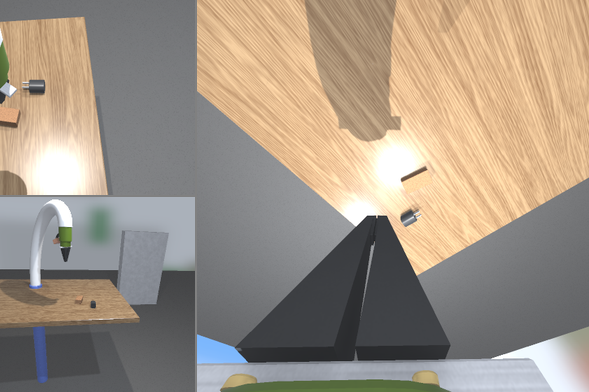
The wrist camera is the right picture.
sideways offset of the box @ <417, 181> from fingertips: 7.6 cm to the right
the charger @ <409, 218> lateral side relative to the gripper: right
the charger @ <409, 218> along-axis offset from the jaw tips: 22.2 cm
